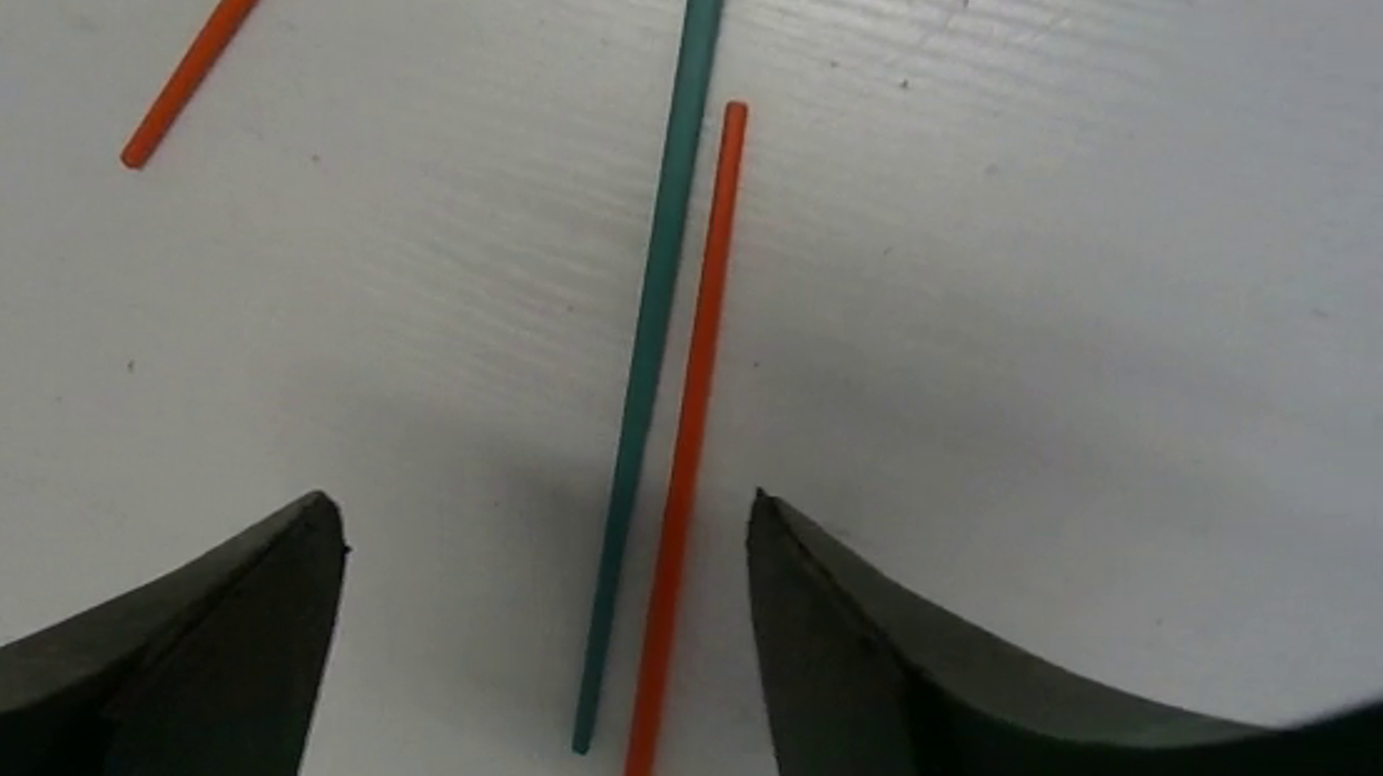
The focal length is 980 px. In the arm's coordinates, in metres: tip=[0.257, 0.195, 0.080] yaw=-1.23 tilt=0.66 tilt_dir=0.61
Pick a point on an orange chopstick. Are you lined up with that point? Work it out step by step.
Orange chopstick: at (720, 233)
Where the gripper would land if lowered straight down: (620, 411)
Offset right in the image ≈ 0.020 m
Offset up in the image ≈ 0.039 m
Image right, in the arm's axes = (cos(yaw), sin(yaw)) = (cos(-1.23), sin(-1.23)) = (0.334, -0.942)
Image up, in the arm's axes = (-sin(yaw), cos(yaw)) = (0.942, 0.334)
Move = offset right × image right + offset up × image up = 0.020 × (0.334, -0.942) + 0.039 × (0.942, 0.334) = (0.043, -0.006) m
Goal = tip + move = (0.257, 0.195) + (0.043, -0.006) = (0.300, 0.189) m
Length of the move = √(0.043² + (-0.006)²) = 0.043 m
Lined up (within 0.02 m)? 0.043 ≥ 0.02, so no
